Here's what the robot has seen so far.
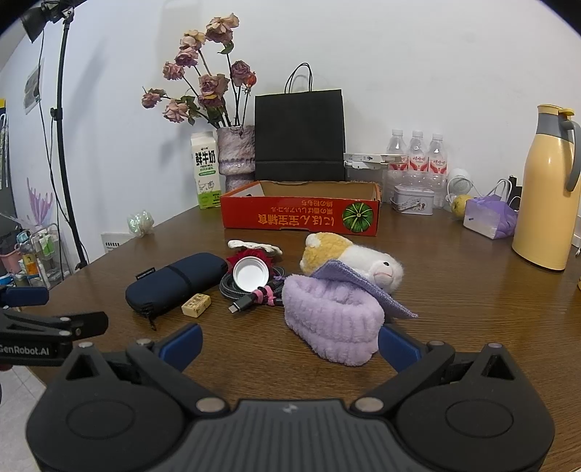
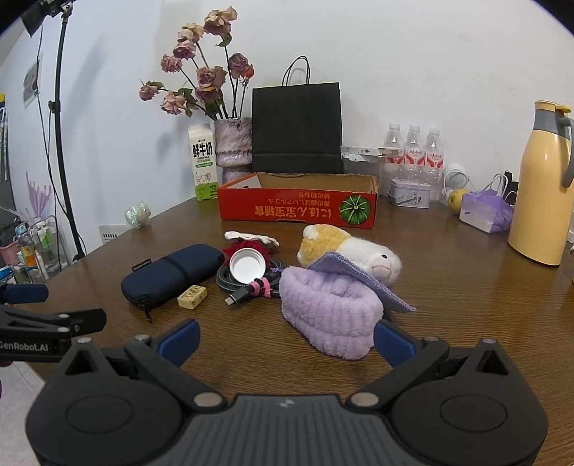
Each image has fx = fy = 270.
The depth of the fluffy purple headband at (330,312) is 7.9 in.
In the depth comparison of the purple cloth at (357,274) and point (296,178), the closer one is the purple cloth at (357,274).
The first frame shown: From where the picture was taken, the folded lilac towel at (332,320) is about 8.1 in away.
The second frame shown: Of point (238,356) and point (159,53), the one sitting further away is point (159,53).
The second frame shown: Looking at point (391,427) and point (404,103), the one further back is point (404,103).
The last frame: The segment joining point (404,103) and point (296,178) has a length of 16.2 in.
